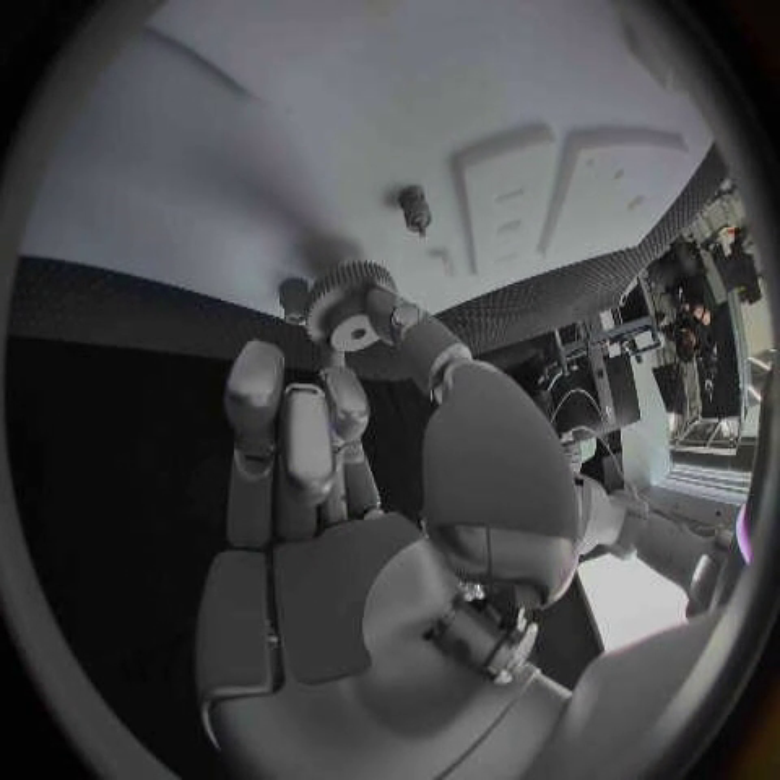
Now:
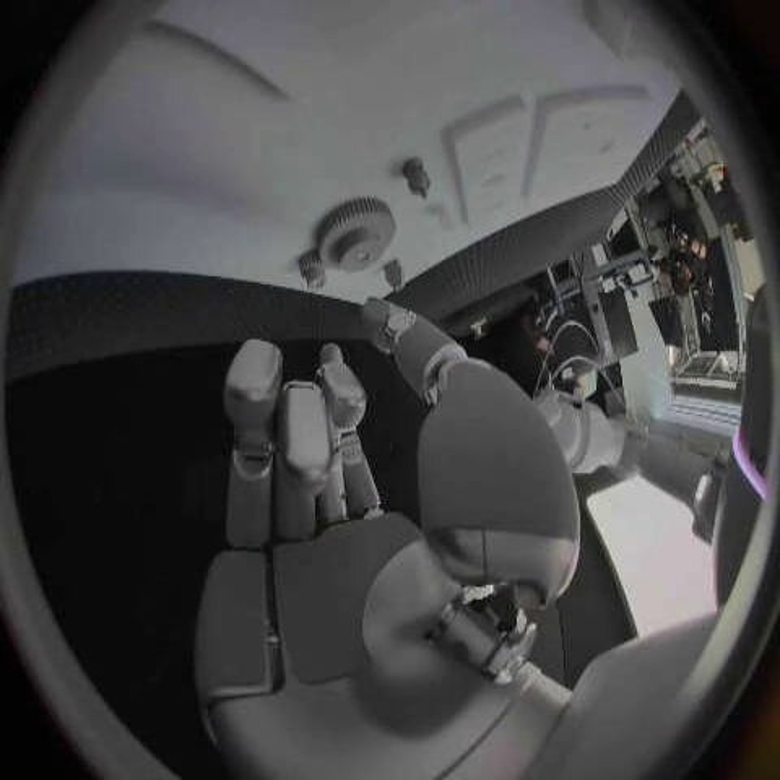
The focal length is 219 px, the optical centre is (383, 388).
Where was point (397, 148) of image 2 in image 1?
[394, 174]
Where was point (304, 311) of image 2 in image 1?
[292, 341]
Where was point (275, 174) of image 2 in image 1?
[244, 189]
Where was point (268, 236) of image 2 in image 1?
[243, 258]
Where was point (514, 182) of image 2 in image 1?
[531, 232]
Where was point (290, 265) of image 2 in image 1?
[270, 293]
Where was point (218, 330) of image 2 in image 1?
[198, 345]
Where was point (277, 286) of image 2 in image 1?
[258, 312]
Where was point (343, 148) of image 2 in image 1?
[324, 164]
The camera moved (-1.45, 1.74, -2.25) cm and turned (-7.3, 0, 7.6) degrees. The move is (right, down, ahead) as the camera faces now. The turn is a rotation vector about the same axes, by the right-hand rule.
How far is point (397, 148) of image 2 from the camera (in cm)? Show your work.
In image 1: (394, 174)
Lens distortion: too large to triangulate
Estimated depth ~ 9.2 cm
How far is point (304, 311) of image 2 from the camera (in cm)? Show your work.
In image 1: (292, 341)
Lens distortion: too large to triangulate
Estimated depth ~ 25.0 cm
